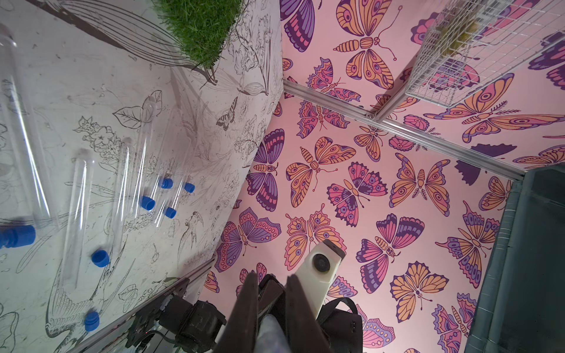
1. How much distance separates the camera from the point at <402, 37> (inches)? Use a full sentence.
The camera sees the point at <402, 37> at a depth of 19.2 inches.
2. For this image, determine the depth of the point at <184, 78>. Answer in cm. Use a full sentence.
The distance from the camera to the point at <184, 78> is 28.4 centimetres.
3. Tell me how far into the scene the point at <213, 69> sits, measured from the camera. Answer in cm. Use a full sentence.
Seen from the camera, the point at <213, 69> lies at a depth of 33.8 centimetres.
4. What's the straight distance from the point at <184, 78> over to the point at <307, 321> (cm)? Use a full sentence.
The straight-line distance between the point at <184, 78> and the point at <307, 321> is 31.1 centimetres.
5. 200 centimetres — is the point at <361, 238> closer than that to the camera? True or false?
true
